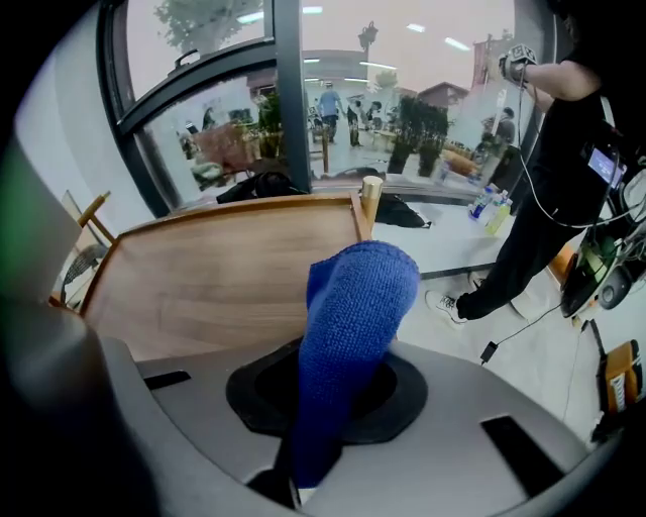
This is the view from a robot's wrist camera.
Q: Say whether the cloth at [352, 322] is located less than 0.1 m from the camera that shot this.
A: yep
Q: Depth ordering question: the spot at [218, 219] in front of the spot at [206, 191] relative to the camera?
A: yep
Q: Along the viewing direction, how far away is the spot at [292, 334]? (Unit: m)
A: 0.11 m
